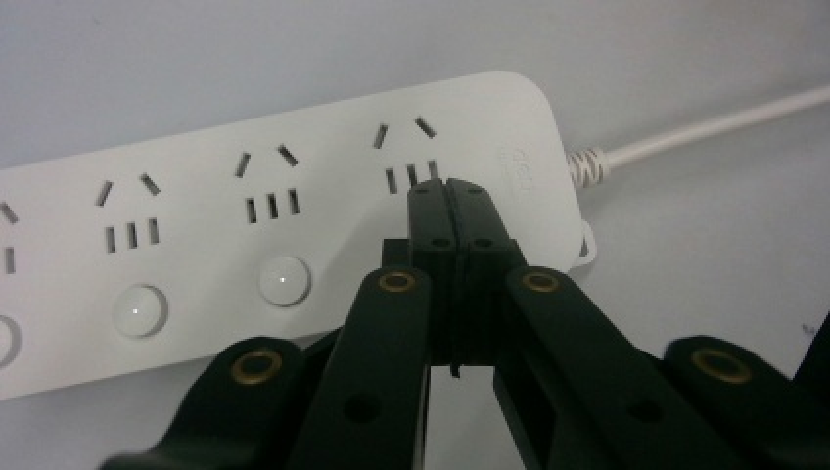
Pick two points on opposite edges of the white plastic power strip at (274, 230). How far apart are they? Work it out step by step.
Actual size ≈ 6.6 cm
Endpoints: (252, 119), (296, 336)
Size in the image = √((296 - 252)² + (336 - 119)²) = 221 px
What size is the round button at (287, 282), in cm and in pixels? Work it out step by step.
Actual size ≈ 1.4 cm
Endpoints: (259, 282), (310, 282)
Size in the image = 310 - 259 = 51 px
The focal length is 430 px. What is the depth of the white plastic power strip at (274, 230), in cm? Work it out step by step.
Distance from the camera = focal length × actual size / size in the image = 430 × 6.6 / 221 = 12.8 cm
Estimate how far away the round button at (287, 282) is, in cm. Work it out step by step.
Distance from the camera = focal length × actual size / size in the image = 430 × 1.4 / 51 = 11.8 cm
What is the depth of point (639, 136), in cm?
15.9
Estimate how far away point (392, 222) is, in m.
0.124
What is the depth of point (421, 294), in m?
0.073
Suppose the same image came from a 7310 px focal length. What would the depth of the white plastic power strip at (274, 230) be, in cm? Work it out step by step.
Distance from the camera = focal length × actual size / size in the image = 7310 × 6.6 / 221 = 218.3 cm
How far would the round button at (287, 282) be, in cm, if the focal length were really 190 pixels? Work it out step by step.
Distance from the camera = focal length × actual size / size in the image = 190 × 1.4 / 51 = 5.2 cm
